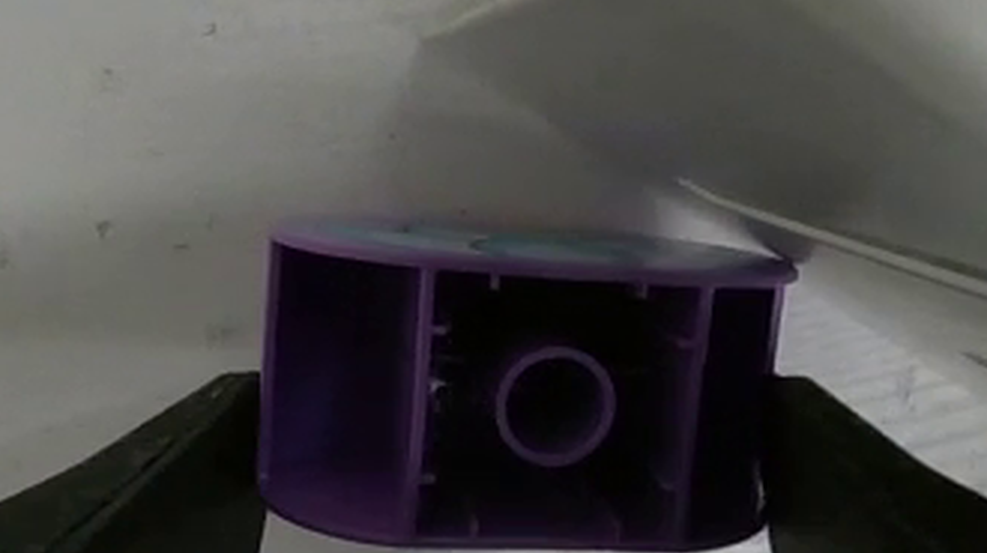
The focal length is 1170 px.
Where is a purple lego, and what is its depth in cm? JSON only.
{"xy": [471, 390], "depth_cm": 13.1}
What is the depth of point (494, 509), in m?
0.128
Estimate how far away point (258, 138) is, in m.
0.157
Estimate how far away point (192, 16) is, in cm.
15.3
